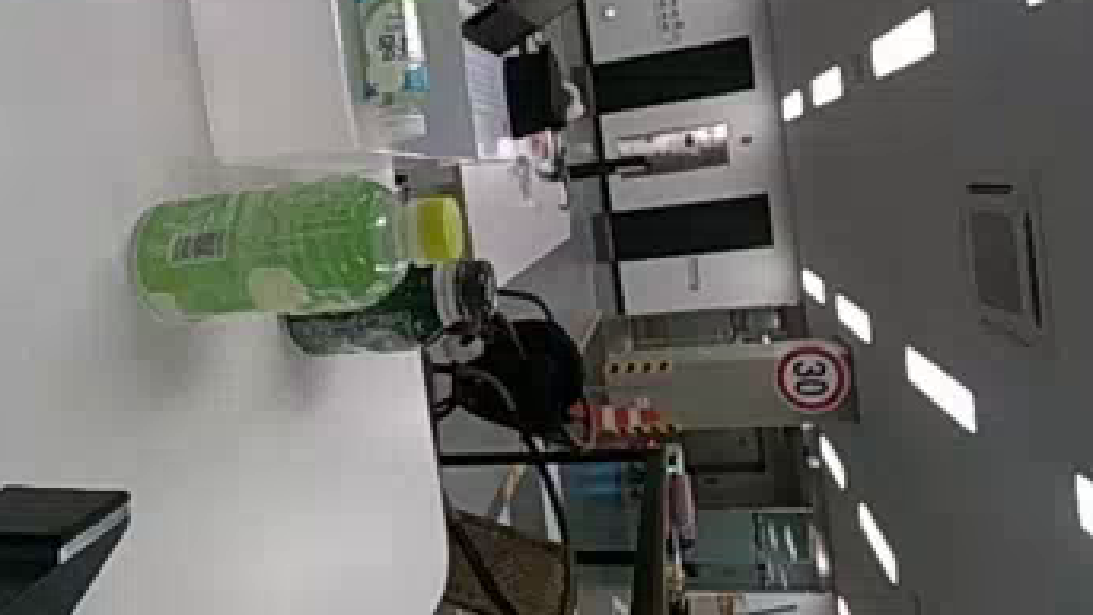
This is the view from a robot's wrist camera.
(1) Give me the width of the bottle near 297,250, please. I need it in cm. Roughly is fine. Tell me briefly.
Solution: 6 cm
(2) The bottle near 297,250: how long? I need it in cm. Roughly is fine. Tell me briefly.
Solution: 16 cm end to end.
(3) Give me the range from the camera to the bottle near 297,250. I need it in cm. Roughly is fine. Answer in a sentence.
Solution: It's roughly 30 cm from the lens.
